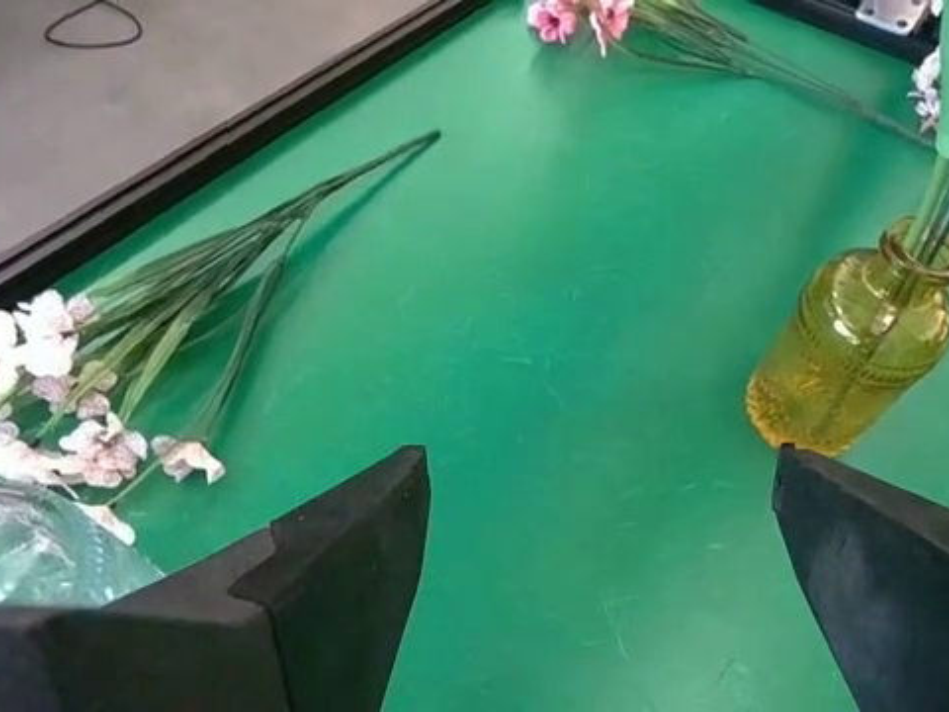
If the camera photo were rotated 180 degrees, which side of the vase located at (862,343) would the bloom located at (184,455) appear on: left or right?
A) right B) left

A

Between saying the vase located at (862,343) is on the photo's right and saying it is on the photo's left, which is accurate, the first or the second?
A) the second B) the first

B

